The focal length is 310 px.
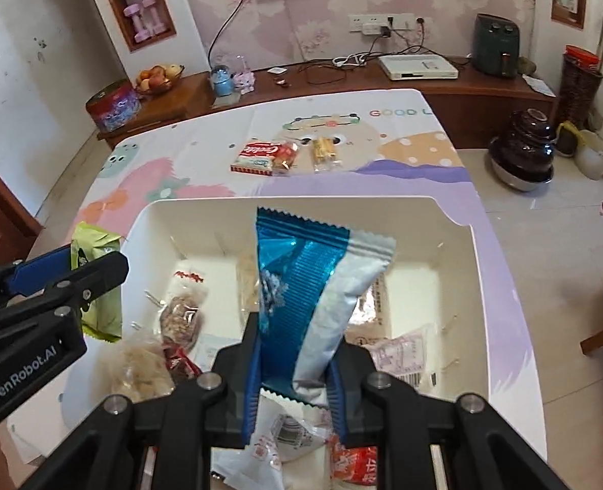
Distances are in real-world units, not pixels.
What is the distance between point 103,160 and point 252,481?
2.488 metres

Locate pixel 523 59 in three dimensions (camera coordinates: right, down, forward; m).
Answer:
(1.182, -0.967, 1.099)

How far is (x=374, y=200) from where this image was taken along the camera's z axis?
25.4 cm

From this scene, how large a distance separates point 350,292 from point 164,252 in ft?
0.971

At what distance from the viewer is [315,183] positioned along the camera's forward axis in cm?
40.3

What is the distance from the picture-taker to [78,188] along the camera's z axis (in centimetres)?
182.6

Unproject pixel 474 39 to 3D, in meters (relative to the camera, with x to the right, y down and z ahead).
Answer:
(0.892, -1.035, 1.137)

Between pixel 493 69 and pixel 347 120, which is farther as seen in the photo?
pixel 493 69

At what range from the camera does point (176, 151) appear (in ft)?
1.716

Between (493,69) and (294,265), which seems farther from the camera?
(493,69)

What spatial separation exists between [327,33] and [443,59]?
0.581 m

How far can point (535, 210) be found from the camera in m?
1.093

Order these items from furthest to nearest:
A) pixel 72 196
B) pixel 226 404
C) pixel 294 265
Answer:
pixel 72 196 > pixel 294 265 > pixel 226 404

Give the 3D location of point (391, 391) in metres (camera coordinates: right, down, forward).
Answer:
(0.023, 0.037, 0.070)

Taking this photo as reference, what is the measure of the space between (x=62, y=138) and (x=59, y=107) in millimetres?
266

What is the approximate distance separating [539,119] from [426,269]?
1.221m

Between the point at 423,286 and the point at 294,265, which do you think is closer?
the point at 294,265

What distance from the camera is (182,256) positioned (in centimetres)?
35.5

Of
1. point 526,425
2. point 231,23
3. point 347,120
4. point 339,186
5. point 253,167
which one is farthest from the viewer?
point 231,23

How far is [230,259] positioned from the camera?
34.6 cm

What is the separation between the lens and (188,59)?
1.278 metres

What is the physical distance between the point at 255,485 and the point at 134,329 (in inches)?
8.00

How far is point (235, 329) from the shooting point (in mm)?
294
